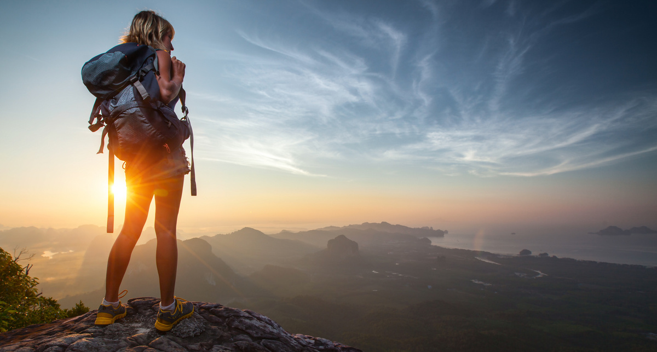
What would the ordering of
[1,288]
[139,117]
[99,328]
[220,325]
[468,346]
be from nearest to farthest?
[139,117] < [99,328] < [220,325] < [1,288] < [468,346]

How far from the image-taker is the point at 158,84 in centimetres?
277

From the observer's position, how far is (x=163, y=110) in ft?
9.14

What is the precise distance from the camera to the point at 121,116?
2.74 metres

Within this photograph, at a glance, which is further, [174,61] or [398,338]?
[398,338]

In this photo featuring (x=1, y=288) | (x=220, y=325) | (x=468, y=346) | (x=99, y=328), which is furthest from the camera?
(x=468, y=346)

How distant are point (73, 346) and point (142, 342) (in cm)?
63

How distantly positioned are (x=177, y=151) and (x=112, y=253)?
1.45m

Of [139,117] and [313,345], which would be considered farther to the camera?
[313,345]

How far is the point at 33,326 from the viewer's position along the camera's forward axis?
3885mm

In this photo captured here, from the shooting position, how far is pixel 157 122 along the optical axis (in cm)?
279

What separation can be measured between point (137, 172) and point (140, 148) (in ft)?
1.35

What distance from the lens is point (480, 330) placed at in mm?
76188

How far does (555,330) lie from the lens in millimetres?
79500

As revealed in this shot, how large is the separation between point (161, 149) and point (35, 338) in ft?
9.38

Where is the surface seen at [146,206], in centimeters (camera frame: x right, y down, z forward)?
(-237, 40, 324)

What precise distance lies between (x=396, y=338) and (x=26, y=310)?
84.9 meters

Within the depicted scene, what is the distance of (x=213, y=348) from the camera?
3.32 metres

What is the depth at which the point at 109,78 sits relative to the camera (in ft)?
8.93

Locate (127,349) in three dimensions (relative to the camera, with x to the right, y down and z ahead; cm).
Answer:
(-228, 197, 282)

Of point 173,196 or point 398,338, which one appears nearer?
point 173,196

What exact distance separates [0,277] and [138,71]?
740 cm

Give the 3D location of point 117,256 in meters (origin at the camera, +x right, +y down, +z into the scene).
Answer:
(-2.57, 0.98, 3.04)
